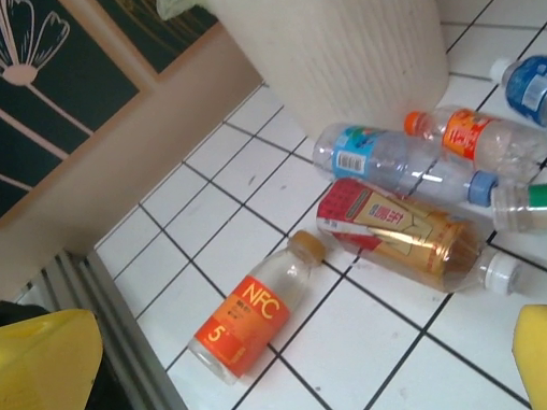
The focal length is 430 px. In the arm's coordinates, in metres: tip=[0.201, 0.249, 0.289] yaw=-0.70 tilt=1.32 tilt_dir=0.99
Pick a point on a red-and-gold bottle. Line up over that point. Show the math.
Red-and-gold bottle: at (409, 239)
Where the gripper would land: below the picture
Error right in the picture ~ -0.003 m
Error up in the picture ~ 0.177 m
Picture right, in the arm's axes = (cos(yaw), sin(yaw)) = (cos(-0.70), sin(-0.70)) = (0.765, -0.644)
Picture up, in the arm's axes = (-sin(yaw), cos(yaw)) = (0.644, 0.765)
Move = error right * picture right + error up * picture up = -0.003 * (0.765, -0.644) + 0.177 * (0.644, 0.765) = (0.112, 0.137) m
Target = tip + move = (0.201, 0.249) + (0.112, 0.137) = (0.313, 0.386) m
Distance to move = sqrt(0.112**2 + 0.137**2) = 0.177 m
Lined up before moving (within 0.02 m)? 0.177 >= 0.02, so no
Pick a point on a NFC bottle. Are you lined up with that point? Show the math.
NFC bottle: at (254, 311)
Where the gripper would land: below the picture
Error right in the picture ~ -0.156 m
Error up in the picture ~ 0.155 m
Picture right, in the arm's axes = (cos(yaw), sin(yaw)) = (cos(-0.70), sin(-0.70)) = (0.765, -0.644)
Picture up, in the arm's axes = (-sin(yaw), cos(yaw)) = (0.644, 0.765)
Move = error right * picture right + error up * picture up = -0.156 * (0.765, -0.644) + 0.155 * (0.644, 0.765) = (-0.020, 0.219) m
Target = tip + move = (0.201, 0.249) + (-0.020, 0.219) = (0.181, 0.468) m
Distance to move = sqrt((-0.020)**2 + 0.219**2) = 0.220 m
Lined up (within 0.02 m)? 0.220 >= 0.02, so no
